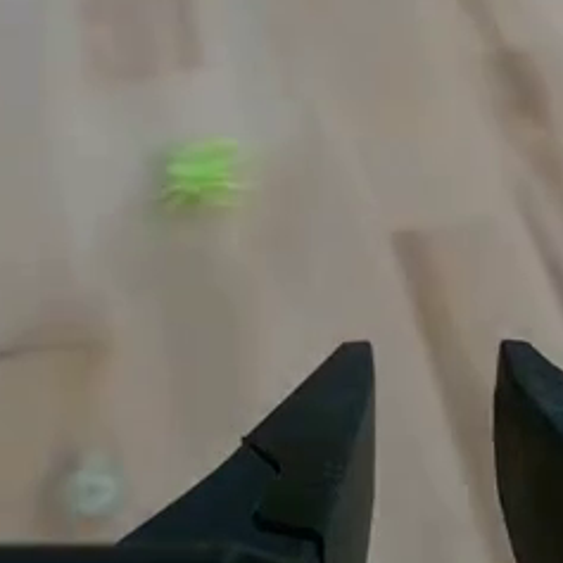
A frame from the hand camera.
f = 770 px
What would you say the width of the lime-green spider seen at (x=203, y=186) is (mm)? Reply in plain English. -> Side to side, the width of the lime-green spider seen at (x=203, y=186) is about 24 mm.
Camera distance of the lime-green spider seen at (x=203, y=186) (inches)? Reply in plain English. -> The estimated depth of the lime-green spider seen at (x=203, y=186) from the camera is 9.6 in.
